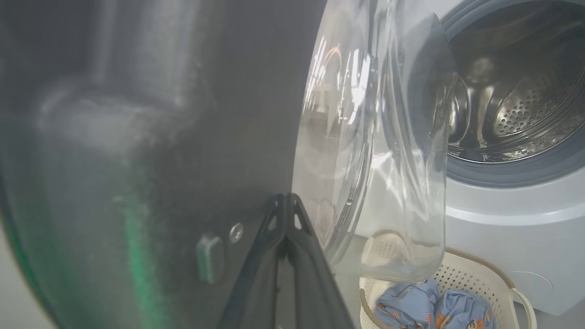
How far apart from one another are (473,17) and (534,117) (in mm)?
469

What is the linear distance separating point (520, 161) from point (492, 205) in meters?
0.099

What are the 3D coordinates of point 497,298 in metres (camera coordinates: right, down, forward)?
(0.413, 0.283, 0.437)

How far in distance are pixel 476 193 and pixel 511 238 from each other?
4.30 inches

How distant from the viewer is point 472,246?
0.478 m

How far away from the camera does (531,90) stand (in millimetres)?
547

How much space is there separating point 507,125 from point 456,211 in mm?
347

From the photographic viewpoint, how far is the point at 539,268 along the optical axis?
42.9cm

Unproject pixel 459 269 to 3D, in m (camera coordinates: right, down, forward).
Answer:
(0.371, 0.248, 0.495)

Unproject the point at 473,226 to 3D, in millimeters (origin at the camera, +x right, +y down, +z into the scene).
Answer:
(370, 139, 455)

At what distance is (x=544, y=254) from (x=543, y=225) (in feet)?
0.253

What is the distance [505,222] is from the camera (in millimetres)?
425

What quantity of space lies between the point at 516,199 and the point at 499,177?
0.185ft

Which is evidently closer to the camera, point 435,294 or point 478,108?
point 435,294

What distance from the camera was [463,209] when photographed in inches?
18.29

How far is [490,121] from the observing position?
61.9 centimetres

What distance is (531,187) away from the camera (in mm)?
388

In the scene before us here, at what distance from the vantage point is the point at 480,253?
0.477 meters

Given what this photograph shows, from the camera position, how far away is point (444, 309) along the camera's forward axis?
1.472ft

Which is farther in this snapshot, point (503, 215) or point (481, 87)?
point (481, 87)
